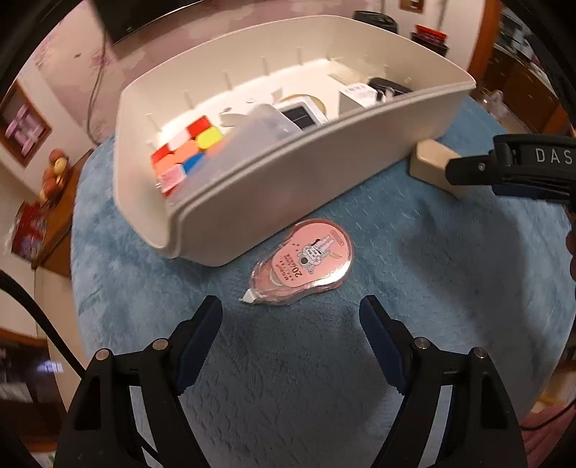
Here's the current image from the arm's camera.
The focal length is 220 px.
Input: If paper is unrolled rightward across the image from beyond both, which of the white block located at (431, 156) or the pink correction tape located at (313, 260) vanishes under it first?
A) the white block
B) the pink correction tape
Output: B)
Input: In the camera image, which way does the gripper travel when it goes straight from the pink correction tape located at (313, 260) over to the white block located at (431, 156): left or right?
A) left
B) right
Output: B)
